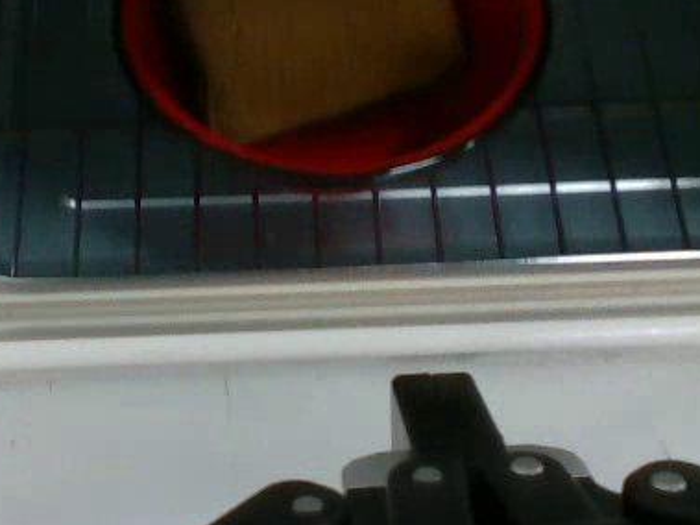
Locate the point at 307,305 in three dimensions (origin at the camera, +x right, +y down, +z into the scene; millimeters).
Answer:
(-17, 17, 436)

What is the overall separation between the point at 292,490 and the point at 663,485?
0.155 ft

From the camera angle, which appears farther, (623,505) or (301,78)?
(301,78)

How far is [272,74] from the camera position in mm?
424

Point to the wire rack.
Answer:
(601, 217)

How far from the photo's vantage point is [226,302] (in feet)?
1.410

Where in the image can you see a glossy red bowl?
(497, 69)

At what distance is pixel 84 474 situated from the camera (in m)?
0.440

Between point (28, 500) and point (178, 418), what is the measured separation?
6.7 cm

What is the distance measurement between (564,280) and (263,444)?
0.135 metres

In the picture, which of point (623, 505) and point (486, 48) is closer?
point (623, 505)

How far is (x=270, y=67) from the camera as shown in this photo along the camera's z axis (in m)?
0.424

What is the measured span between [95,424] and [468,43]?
215 mm

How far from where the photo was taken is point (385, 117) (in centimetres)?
44.0

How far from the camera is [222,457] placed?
446 mm

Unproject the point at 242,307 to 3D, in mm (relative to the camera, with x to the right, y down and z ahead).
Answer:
(-42, 18, 434)

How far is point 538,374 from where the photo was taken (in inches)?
18.50

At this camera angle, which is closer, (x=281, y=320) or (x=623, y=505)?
(x=623, y=505)

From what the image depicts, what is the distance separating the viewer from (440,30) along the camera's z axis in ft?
1.441
